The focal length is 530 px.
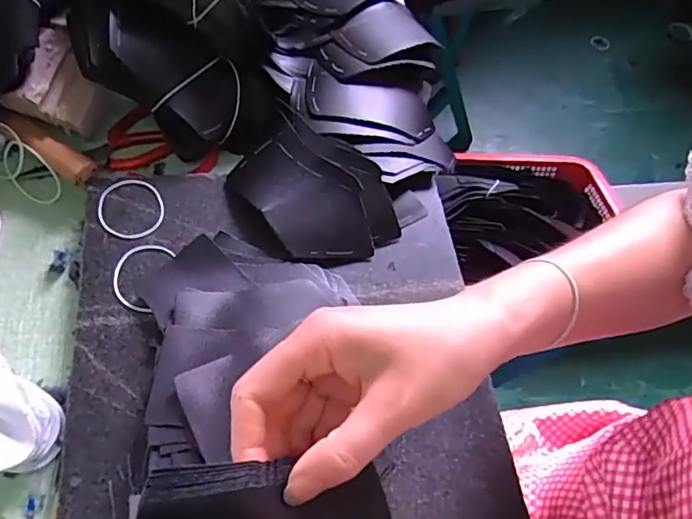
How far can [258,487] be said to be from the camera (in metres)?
0.21

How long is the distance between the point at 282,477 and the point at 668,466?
0.19m

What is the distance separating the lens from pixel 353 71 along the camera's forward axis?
0.49 metres

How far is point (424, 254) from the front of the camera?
441 millimetres

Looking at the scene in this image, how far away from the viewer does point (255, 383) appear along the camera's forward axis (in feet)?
0.74

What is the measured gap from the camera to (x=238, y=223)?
0.43 m

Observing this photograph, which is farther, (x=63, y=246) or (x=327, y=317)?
(x=63, y=246)

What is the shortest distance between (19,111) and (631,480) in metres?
0.54

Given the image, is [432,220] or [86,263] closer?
[86,263]

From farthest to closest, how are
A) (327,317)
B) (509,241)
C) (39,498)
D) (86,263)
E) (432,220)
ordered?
1. (509,241)
2. (432,220)
3. (86,263)
4. (39,498)
5. (327,317)

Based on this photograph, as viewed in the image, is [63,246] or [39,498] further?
[63,246]

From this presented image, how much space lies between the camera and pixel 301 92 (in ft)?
1.61

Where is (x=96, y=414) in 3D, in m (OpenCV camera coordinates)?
(-0.169, 0.105, 0.349)

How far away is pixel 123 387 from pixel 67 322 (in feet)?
0.28

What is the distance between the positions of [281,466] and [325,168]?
0.876 feet

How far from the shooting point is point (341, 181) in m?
0.43

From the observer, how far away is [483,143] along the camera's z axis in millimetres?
1605

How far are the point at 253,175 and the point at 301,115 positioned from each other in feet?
0.24

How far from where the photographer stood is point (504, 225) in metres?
0.72

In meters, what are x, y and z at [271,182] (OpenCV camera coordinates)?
(-0.062, -0.064, 0.435)

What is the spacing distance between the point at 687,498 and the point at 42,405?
1.222 feet

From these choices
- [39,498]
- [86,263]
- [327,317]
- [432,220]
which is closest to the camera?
[327,317]

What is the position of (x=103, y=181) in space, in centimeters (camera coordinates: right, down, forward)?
(-20.9, -6.7, 44.3)
